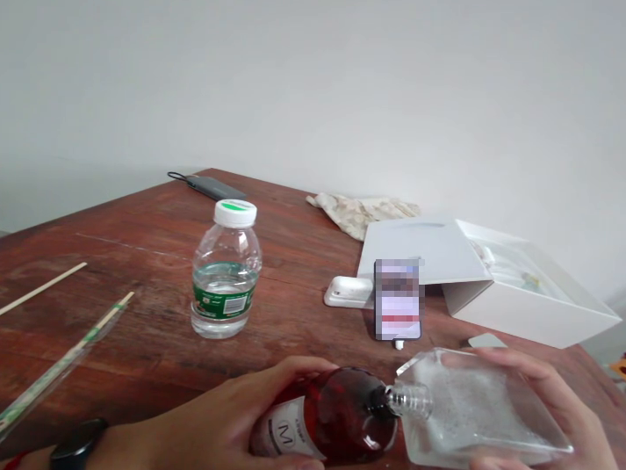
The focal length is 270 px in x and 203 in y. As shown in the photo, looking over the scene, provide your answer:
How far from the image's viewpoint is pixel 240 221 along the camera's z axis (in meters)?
0.23

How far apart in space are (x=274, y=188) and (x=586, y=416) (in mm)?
863

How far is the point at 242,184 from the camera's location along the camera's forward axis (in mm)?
858

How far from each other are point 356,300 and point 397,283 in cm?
7.2

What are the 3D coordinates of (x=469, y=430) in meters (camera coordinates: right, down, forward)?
(0.096, 0.160, 0.150)

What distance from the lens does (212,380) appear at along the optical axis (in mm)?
275

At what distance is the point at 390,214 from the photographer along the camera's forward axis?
2.498ft

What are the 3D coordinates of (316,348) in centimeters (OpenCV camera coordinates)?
(0.6, 19.5, 33.8)

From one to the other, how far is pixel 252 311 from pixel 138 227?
304mm

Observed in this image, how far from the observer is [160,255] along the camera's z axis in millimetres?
450

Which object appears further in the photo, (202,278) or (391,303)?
(391,303)

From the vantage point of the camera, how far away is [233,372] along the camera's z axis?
0.29m

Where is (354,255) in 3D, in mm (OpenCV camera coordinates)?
(90, 61, 583)

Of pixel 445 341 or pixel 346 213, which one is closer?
pixel 445 341

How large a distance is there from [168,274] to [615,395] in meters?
0.73

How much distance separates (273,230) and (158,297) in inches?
11.91

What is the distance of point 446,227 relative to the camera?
58.6 centimetres

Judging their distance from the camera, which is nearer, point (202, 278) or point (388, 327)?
point (202, 278)

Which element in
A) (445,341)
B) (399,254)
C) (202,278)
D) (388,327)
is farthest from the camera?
(399,254)

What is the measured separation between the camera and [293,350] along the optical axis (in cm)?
33.2

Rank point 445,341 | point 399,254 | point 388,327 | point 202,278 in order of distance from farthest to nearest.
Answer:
point 399,254, point 445,341, point 388,327, point 202,278

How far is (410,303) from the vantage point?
15.14 inches

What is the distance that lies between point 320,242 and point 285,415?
453 mm
